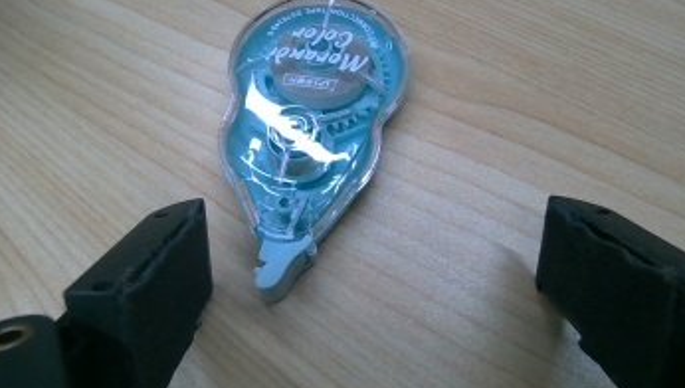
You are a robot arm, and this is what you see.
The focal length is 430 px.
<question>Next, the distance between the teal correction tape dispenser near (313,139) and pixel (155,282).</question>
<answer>57 millimeters</answer>
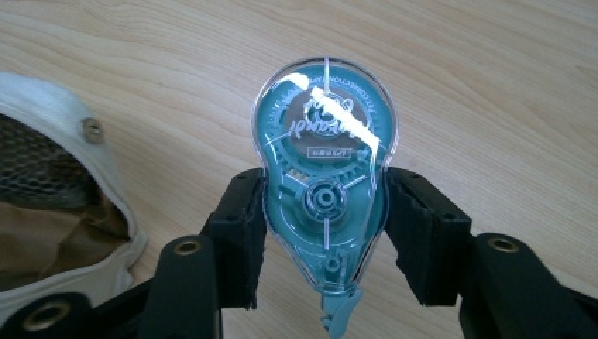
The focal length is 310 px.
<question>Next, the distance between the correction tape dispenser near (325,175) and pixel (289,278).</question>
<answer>113 millimeters</answer>
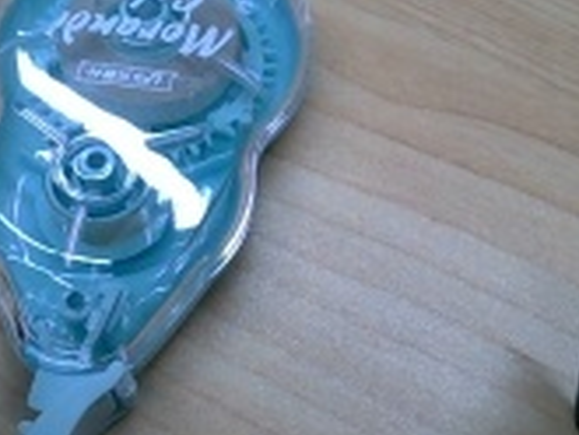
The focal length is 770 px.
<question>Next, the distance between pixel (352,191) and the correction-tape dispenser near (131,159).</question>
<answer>36 millimeters</answer>
